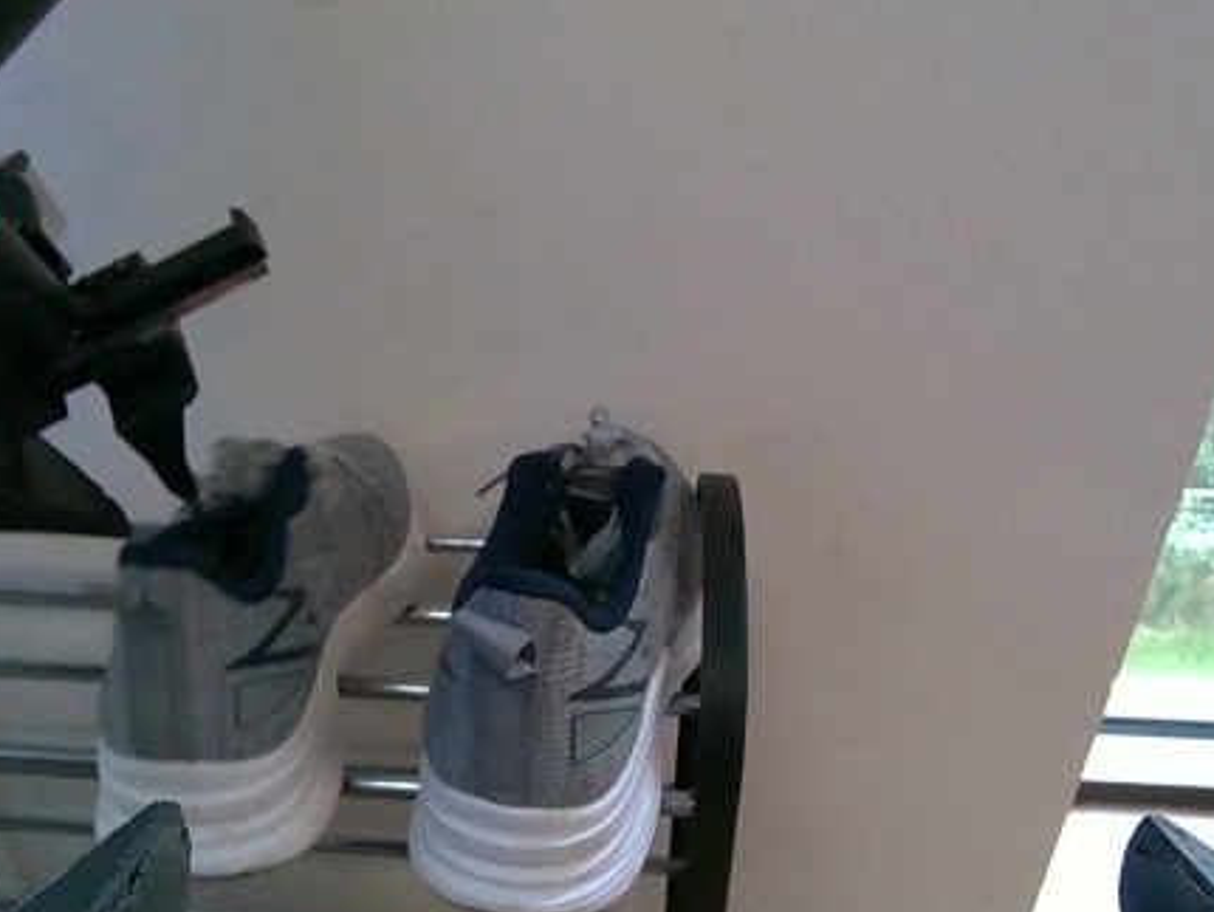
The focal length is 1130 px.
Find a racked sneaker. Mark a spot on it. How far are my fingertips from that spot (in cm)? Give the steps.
Where the fingertips would meet: at (654, 844), depth: about 10.0 cm
Racked sneaker: at (261, 591), depth: about 37.1 cm
Ahead = object depth - fingertip depth = 37.1 - 10.0 = 27.1 cm
Right of the fingertips: about -10.8 cm
Down from the fingertips: about -2.3 cm
Total distance = sqrt(ahead^2 + right^2 + down^2) = sqrt(27.1^2 + (-10.8)^2 + (-2.3)^2) = 29.3 cm
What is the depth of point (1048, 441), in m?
0.547
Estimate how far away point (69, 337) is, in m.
0.336
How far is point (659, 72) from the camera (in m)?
0.465
